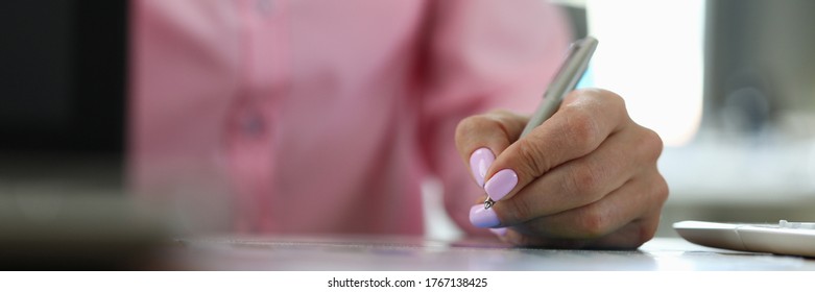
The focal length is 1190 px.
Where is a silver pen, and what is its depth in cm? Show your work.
Location: (559, 87)
Opposite edges: (484, 208), (591, 37)
Apparent size = sqrt((591 - 484)**2 + (208 - 37)**2) = 202 px
True size ~ 10.0 cm
Distance from the camera = focal length * true size / apparent size = 1190 * 10.0 / 202 = 58.9 cm
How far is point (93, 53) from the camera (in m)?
0.53
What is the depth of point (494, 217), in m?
0.56
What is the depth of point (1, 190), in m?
0.57
